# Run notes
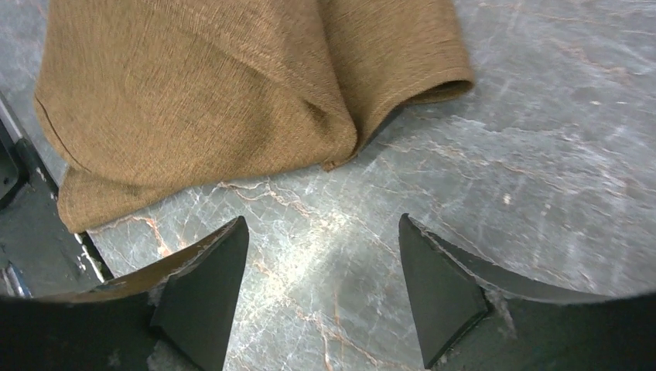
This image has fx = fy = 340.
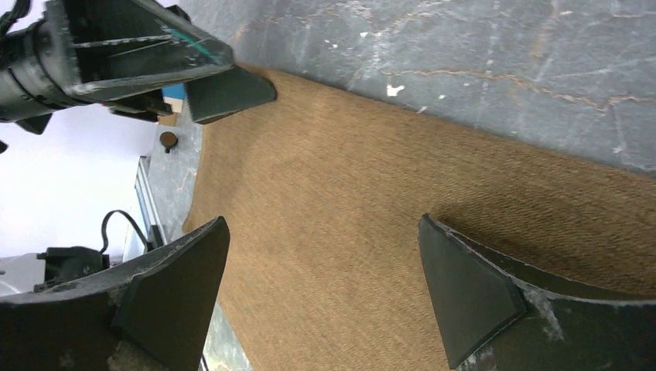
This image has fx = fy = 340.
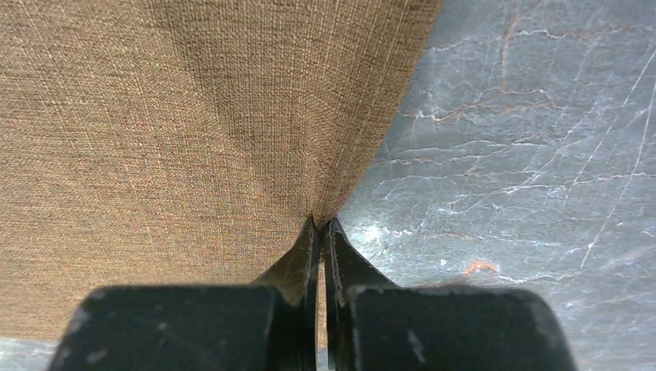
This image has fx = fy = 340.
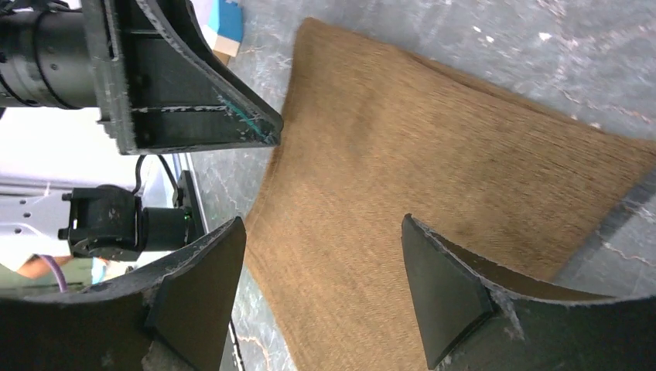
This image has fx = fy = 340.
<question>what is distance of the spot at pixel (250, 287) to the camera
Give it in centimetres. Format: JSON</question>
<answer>{"value_cm": 35.0}</answer>
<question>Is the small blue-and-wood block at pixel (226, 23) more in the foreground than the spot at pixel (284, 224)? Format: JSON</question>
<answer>{"value": false}</answer>
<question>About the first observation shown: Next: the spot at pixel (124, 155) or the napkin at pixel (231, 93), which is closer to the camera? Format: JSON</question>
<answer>{"value": "napkin at pixel (231, 93)"}</answer>
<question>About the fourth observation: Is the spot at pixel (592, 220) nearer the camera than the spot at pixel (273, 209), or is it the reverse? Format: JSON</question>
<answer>{"value": "spot at pixel (592, 220)"}</answer>
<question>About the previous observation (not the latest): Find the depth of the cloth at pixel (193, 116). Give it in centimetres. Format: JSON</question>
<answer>{"value_cm": 11.3}</answer>
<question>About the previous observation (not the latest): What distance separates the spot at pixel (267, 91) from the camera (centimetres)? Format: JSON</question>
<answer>{"value_cm": 10.8}</answer>
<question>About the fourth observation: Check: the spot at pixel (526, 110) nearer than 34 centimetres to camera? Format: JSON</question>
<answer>{"value": true}</answer>
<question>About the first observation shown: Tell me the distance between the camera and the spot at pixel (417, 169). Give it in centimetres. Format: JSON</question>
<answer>{"value_cm": 20.7}</answer>
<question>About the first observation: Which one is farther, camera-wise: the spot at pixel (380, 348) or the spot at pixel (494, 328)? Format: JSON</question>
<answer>{"value": "spot at pixel (380, 348)"}</answer>
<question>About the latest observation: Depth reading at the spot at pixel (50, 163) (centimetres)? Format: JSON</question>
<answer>{"value_cm": 66.2}</answer>
